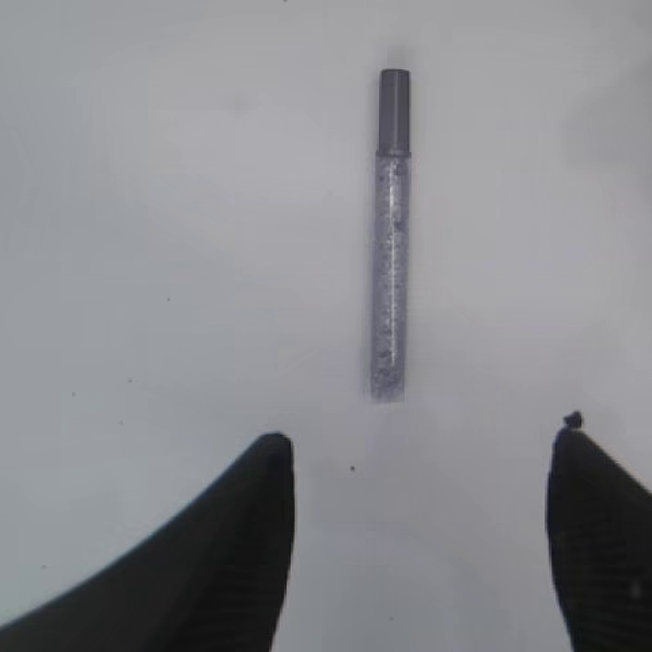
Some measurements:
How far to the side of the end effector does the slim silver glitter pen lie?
left by 11 millimeters
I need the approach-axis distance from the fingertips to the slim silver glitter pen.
roughly 153 millimeters
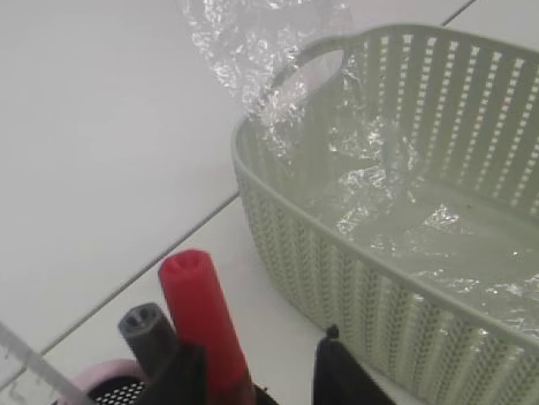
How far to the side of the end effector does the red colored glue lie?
left by 11 millimeters
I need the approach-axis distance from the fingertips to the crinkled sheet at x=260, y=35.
roughly 165 millimeters
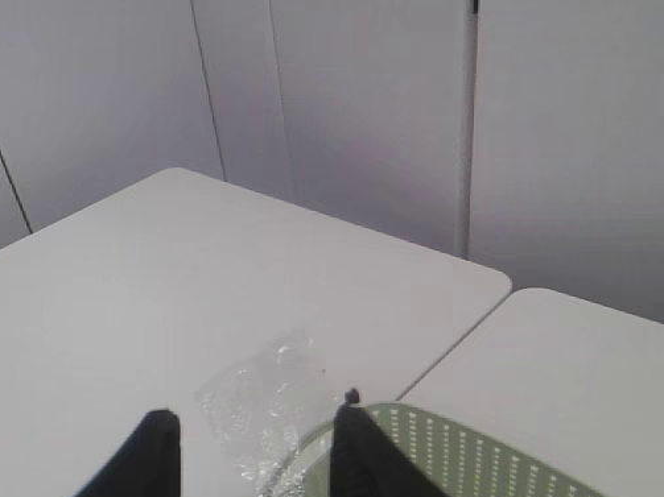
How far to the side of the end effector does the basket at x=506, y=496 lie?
right by 158 millimeters
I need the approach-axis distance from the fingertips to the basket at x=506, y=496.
roughly 230 millimeters
